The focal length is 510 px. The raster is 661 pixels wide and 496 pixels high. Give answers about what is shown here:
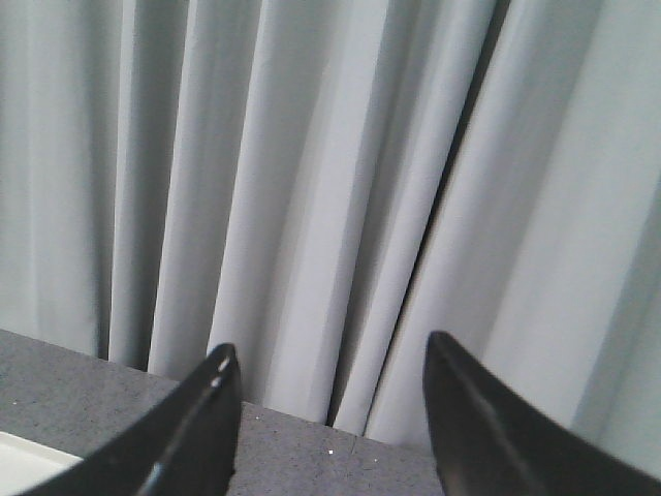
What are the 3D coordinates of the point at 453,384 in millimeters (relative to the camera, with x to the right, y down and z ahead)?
(22, 26, 89)

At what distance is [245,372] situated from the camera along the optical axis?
29.04 inches

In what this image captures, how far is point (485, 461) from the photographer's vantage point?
7.4cm

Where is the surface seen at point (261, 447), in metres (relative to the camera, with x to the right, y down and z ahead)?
(-0.079, 0.257, 0.621)

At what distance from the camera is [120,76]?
2.117 ft

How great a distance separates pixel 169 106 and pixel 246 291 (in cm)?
27.2

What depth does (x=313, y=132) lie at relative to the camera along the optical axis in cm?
65.1

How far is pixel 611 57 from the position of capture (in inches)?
22.10

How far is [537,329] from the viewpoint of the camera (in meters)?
0.633

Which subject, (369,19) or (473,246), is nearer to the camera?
(369,19)

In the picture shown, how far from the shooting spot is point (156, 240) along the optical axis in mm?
739

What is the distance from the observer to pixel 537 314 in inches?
24.88

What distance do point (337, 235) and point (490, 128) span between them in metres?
0.217

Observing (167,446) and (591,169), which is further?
(591,169)

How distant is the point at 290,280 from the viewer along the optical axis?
69.3 cm

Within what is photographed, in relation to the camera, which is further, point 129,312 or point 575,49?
point 129,312

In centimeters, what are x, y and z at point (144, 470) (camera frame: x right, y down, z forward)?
(-2.4, 3.0, 6.7)

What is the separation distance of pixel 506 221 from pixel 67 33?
59.8 centimetres

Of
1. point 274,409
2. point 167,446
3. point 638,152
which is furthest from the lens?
point 274,409

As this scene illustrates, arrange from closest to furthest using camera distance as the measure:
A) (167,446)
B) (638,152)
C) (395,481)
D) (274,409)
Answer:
(167,446) → (638,152) → (395,481) → (274,409)

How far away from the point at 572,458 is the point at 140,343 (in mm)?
783

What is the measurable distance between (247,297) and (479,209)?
1.069 ft

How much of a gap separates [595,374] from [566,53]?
0.375 metres
